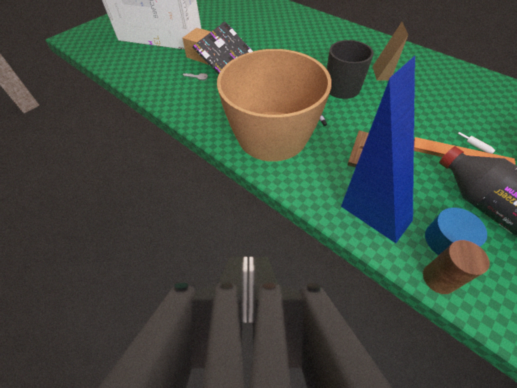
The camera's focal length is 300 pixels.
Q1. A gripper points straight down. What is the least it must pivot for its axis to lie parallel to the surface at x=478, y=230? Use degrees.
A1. 90°.

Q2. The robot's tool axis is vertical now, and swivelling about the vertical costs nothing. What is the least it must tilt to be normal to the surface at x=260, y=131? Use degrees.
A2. 81°.

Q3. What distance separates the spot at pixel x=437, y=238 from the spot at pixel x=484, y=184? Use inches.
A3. 3.5 inches.

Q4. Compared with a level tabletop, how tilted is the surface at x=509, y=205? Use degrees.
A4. 65°.

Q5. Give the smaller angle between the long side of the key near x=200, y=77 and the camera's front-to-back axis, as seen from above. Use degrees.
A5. 74°.

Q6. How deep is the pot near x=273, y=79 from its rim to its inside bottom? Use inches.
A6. 3.9 inches.

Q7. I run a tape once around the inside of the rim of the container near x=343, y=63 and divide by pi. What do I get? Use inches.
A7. 2.6 inches.

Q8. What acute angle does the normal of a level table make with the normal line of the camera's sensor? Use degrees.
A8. 35°.

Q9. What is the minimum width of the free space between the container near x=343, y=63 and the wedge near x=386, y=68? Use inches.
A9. 1.6 inches.

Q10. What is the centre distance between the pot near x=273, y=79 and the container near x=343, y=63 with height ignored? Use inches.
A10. 7.3 inches.

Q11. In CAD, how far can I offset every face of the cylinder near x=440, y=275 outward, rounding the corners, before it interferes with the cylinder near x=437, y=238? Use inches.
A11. 0.4 inches.

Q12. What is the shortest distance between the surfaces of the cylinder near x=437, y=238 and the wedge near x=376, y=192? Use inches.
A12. 0.7 inches.

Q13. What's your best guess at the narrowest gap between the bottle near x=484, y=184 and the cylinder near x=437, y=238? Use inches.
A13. 1.1 inches.

